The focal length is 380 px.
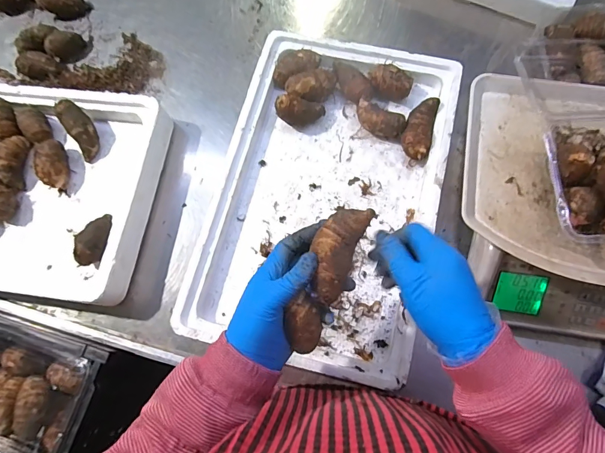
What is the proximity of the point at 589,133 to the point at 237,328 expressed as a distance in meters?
0.45

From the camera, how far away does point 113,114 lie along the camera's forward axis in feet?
1.98

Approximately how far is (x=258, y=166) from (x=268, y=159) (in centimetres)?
1.9

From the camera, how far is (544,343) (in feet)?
1.57

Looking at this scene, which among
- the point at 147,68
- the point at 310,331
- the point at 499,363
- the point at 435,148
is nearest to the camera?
the point at 499,363

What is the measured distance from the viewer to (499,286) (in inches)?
17.73

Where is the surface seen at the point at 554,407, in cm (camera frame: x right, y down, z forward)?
(16.9, 12.1, 24.2)

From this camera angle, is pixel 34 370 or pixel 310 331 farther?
pixel 34 370

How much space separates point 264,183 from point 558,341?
0.45 meters

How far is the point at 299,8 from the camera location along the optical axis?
2.187 ft

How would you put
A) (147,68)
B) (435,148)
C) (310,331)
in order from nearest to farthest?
(310,331) → (435,148) → (147,68)

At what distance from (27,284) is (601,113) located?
767 millimetres

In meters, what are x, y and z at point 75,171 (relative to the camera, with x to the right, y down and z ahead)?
(-0.341, -0.084, 0.599)

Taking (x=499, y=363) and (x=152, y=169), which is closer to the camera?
(x=499, y=363)

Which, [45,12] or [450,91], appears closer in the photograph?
[450,91]

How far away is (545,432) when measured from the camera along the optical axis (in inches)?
9.56

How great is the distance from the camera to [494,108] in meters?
0.45

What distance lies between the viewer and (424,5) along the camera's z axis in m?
0.67

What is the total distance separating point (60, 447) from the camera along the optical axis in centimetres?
48.3

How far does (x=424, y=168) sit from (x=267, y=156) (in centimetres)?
23.1

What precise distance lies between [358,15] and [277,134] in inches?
10.83

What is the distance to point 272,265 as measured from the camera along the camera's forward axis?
36.1 centimetres

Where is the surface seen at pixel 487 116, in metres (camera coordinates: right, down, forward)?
(0.224, -0.133, 0.447)
